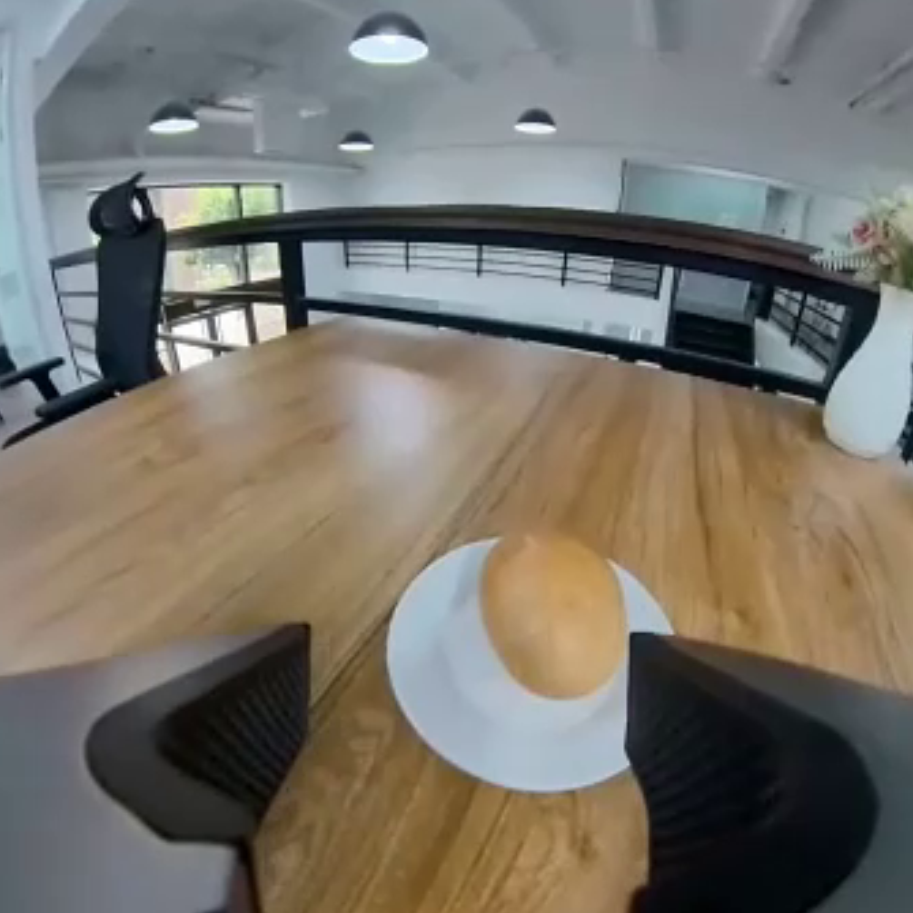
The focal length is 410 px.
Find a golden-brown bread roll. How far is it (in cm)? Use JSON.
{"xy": [554, 609], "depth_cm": 16.8}
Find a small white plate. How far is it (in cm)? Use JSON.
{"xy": [456, 715], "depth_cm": 17.0}
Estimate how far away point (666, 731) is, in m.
0.065
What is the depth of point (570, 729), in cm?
16.4
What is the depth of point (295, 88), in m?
4.327
